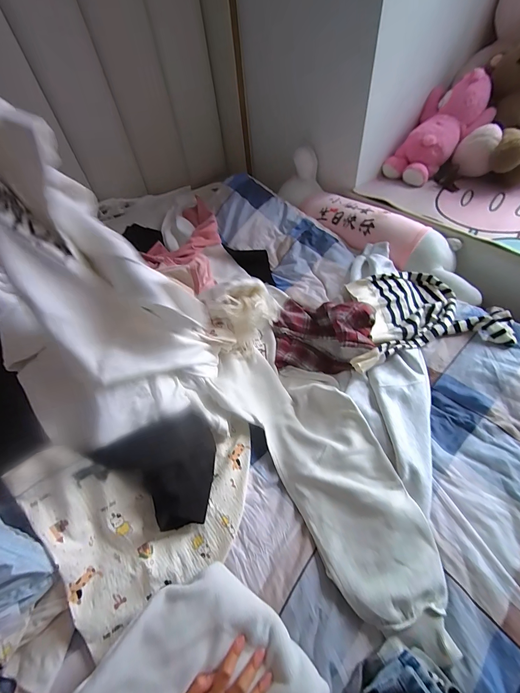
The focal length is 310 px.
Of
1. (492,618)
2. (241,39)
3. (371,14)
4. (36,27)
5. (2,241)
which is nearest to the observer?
(2,241)

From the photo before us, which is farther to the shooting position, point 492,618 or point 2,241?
point 492,618

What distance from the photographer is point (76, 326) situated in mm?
460

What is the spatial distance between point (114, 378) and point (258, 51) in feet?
4.73

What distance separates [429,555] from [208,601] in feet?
1.10

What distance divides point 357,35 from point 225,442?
4.897 ft

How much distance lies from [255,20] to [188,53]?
0.943 feet

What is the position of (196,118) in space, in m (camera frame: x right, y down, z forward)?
(-0.272, -0.977, 1.311)

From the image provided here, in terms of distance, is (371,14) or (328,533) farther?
(371,14)

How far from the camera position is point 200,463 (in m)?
0.53

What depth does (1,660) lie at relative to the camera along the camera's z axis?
0.42 meters

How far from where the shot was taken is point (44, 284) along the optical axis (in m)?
0.41

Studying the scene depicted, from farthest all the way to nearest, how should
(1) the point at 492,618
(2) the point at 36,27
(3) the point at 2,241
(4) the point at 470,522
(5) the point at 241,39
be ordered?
(5) the point at 241,39 → (2) the point at 36,27 → (4) the point at 470,522 → (1) the point at 492,618 → (3) the point at 2,241

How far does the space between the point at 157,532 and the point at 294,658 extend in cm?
27.0

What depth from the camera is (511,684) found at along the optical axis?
0.39 meters

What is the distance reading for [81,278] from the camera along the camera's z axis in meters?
0.42

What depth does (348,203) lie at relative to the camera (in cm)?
95.5

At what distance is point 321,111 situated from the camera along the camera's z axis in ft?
4.71

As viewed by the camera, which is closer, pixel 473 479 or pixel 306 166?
pixel 473 479

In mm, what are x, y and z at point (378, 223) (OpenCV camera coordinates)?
(343, -355, 881)

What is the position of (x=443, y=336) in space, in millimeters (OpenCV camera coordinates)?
(425, -22, 710)

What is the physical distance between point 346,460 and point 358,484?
4.3 cm

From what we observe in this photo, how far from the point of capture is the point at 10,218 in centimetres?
36.5
